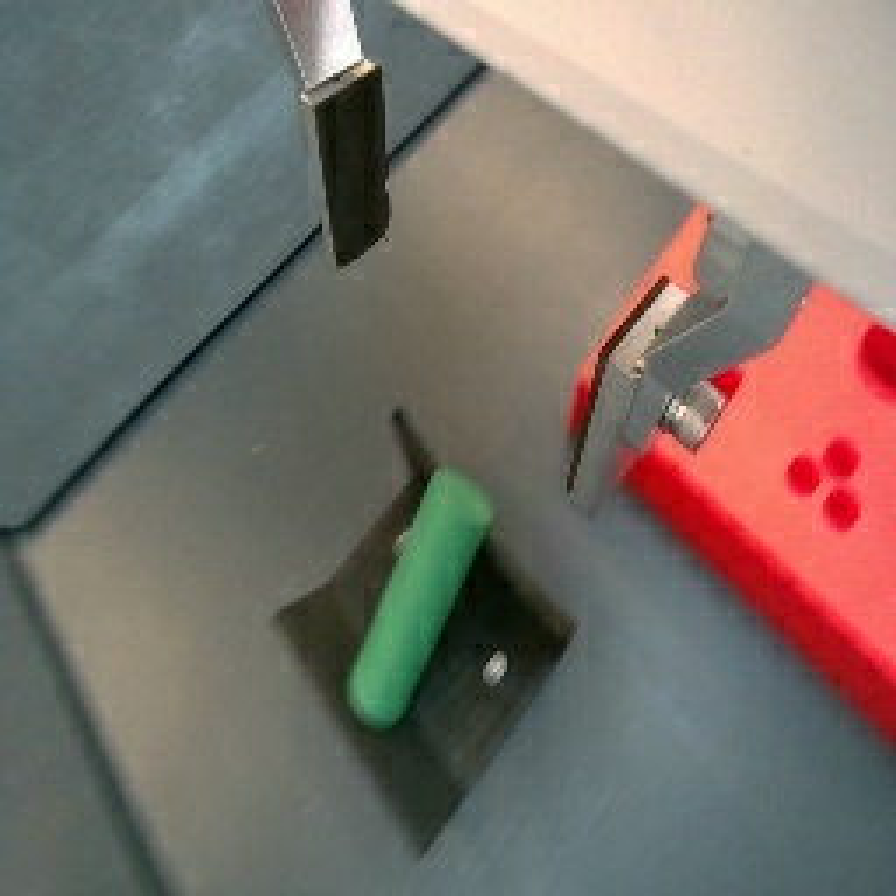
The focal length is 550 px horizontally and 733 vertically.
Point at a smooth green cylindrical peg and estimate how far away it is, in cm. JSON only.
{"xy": [456, 516], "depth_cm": 24.8}
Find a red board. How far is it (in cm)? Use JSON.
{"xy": [792, 495], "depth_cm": 27.1}
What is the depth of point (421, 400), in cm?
36.6
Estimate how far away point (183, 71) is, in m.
0.364
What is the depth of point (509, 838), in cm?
28.4
